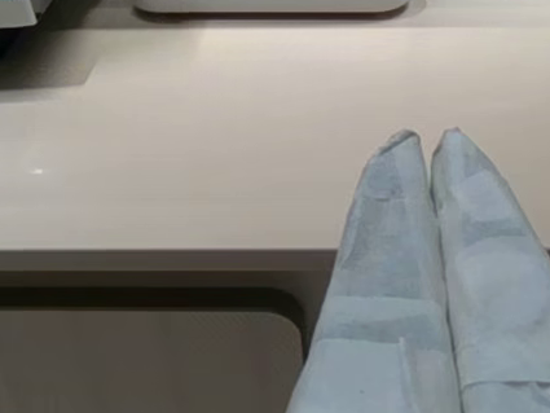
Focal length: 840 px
What distance separates the spot at 93,247 from the camera?
The depth is 39.9 cm.
What distance separates the spot at 309,25 from the camera?
The depth is 55.6 cm.
What distance separates the spot at 272,334 from the camera?
The depth is 41.7 cm.
